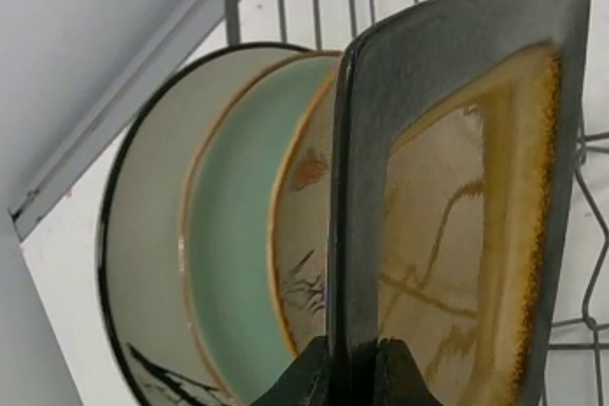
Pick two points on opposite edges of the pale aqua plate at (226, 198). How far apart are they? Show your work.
True span ≈ 13.2 cm
Edges: (221, 380), (268, 71)
Span in pixels = sqrt((268 - 221)^2 + (380 - 71)^2) = 313 px
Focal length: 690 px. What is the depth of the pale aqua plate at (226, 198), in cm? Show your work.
Depth = focal length * true span / span in pixels = 690 * 13.2 / 313 = 29.1 cm
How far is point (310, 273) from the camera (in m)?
0.265
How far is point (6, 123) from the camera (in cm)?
60.5
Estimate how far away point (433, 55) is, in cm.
14.9
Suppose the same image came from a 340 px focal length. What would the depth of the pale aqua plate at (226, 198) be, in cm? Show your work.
Depth = focal length * true span / span in pixels = 340 * 13.2 / 313 = 14.3 cm
